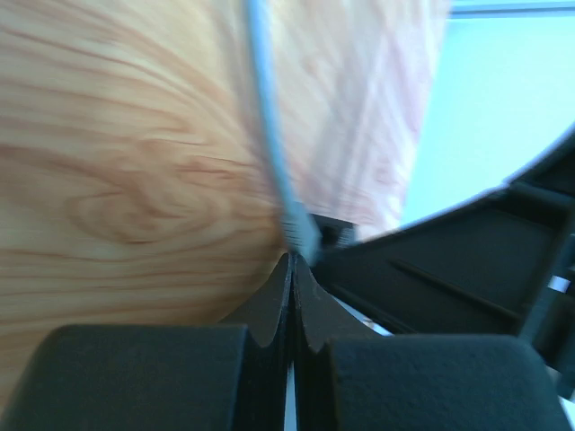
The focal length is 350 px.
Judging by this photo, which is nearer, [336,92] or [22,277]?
[22,277]

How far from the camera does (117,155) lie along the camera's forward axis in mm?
77

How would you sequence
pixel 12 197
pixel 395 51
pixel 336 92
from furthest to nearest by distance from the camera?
pixel 395 51
pixel 336 92
pixel 12 197

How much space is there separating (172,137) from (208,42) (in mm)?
28

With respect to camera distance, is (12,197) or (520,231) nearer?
(12,197)

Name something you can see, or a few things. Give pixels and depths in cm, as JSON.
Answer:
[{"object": "plug", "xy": [302, 230], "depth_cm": 15.5}]

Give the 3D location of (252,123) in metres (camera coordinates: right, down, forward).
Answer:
(-0.014, -0.032, 0.120)

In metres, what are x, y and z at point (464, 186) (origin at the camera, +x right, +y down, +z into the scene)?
(0.233, -0.043, 0.476)

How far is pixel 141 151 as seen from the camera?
0.271ft

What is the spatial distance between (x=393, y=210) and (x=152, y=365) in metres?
0.383

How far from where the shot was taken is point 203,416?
0.095 feet

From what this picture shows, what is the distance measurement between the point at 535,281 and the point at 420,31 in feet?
0.975

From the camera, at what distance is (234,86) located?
0.353ft

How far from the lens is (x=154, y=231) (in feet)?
0.300

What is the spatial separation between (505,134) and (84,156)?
1.692 ft

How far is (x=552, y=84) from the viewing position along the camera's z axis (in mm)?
441

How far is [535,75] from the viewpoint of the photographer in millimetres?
449

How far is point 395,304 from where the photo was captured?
12.9cm
